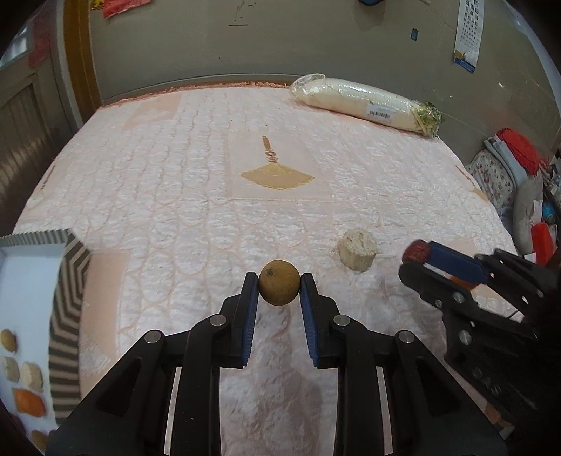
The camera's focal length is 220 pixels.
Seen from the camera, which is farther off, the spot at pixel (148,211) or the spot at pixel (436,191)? the spot at pixel (436,191)
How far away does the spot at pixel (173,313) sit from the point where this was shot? 13.2 centimeters
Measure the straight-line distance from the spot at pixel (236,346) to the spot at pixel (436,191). 32.1 centimeters
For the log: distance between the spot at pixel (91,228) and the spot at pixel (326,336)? 23.1 centimeters
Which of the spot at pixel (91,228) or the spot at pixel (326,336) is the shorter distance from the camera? the spot at pixel (326,336)
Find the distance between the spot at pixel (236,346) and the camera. 7.0 centimeters
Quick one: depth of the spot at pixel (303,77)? 31.7 centimeters
